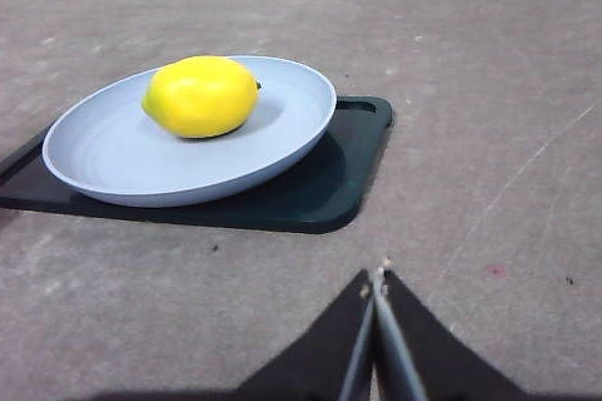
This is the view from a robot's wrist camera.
If this photo were flipped top-to-bottom, on which side would the lemon appear, left or right? left
Starting from the middle of the photo, should the arm slide left or right to avoid the lemon? right
